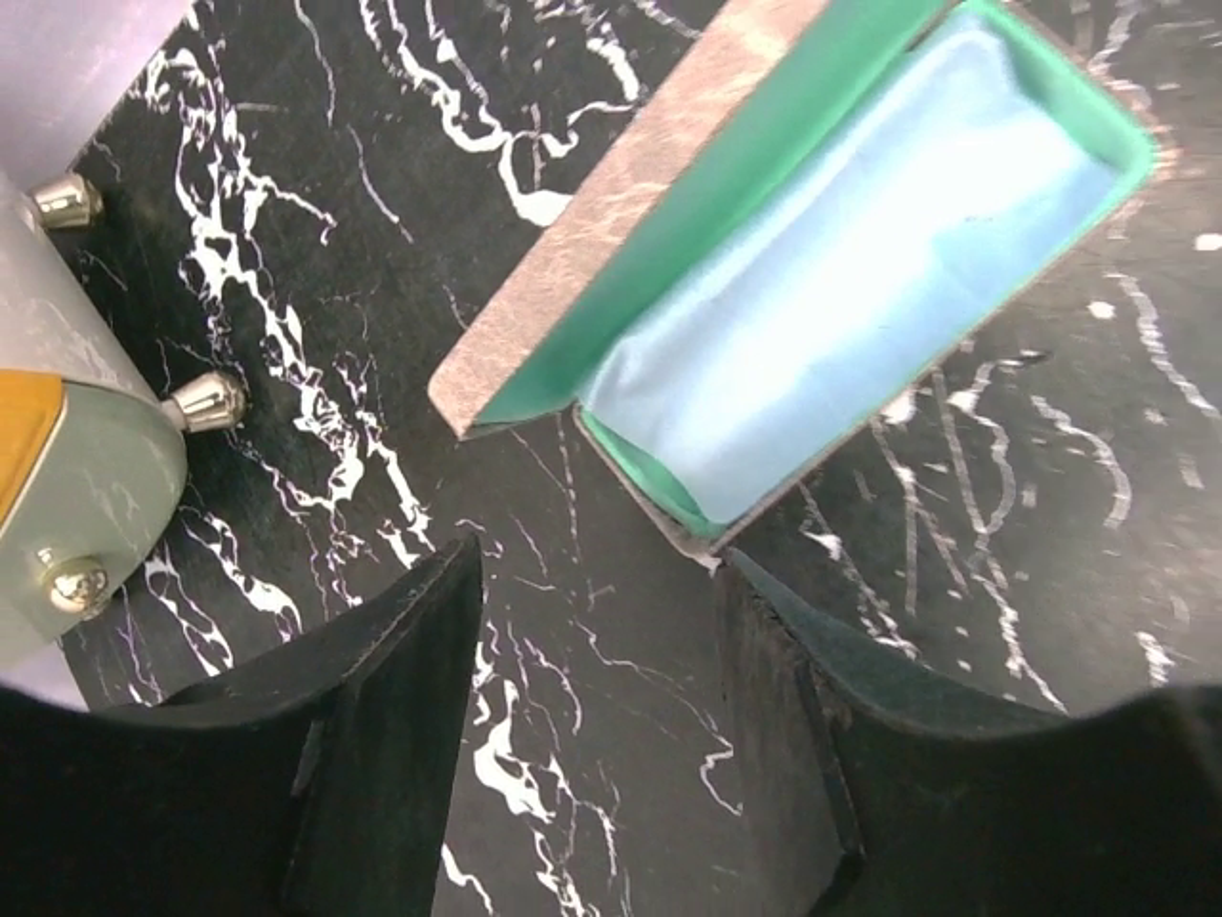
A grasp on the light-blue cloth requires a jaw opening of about 6.2 cm.
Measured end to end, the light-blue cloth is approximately 13.9 cm.
